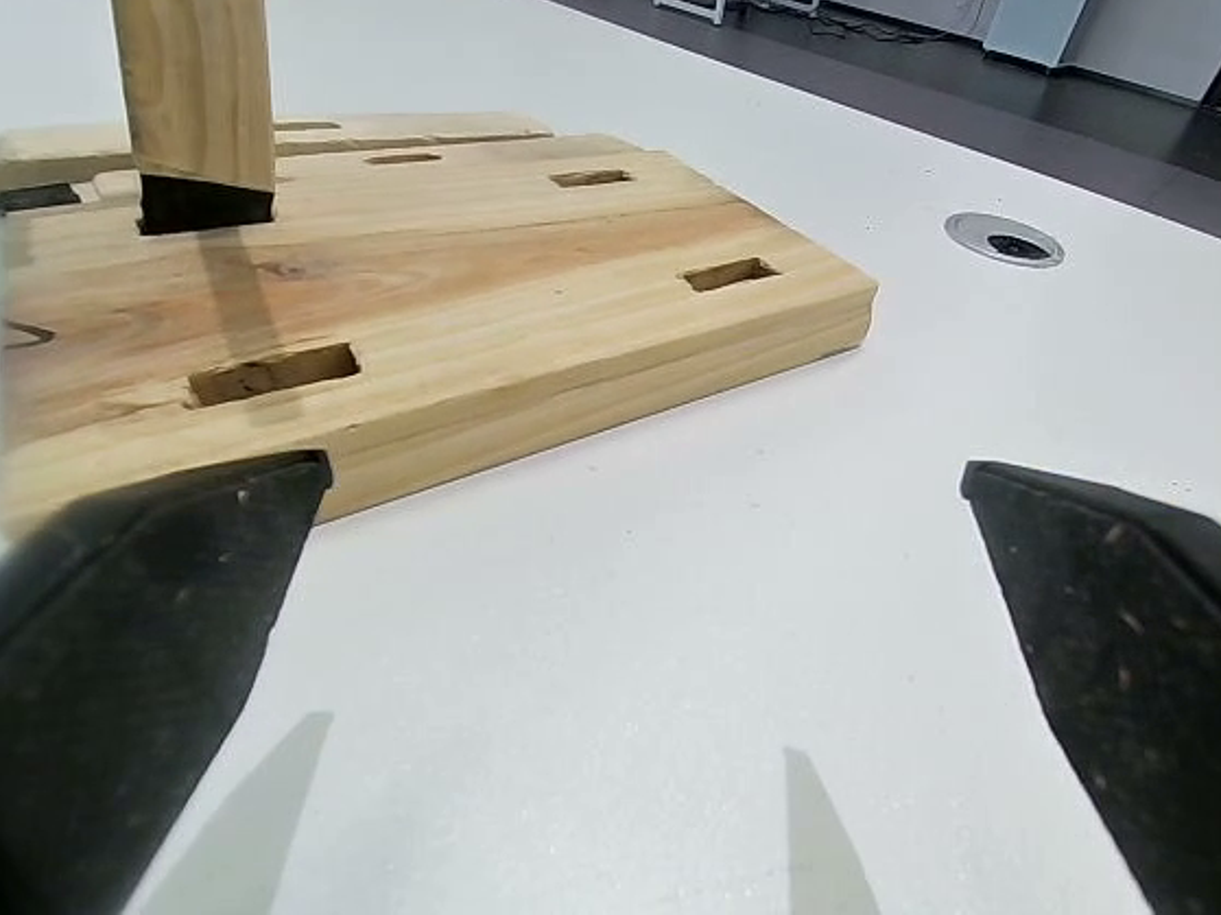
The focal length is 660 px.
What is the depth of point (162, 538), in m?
0.066
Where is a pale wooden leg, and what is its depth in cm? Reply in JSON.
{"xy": [186, 44], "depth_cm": 15.3}
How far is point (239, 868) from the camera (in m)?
0.092
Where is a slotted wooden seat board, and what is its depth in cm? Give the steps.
Pixel: (505, 284)
Opposite edges: (10, 330), (873, 304)
Size in pixels = √((873 − 10)² + (330 − 304)²) = 863 px
True size ≈ 22.3 cm
Depth = focal length × true size / size in pixels = 660 × 22.3 / 863 = 17.1 cm
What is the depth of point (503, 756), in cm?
11.6
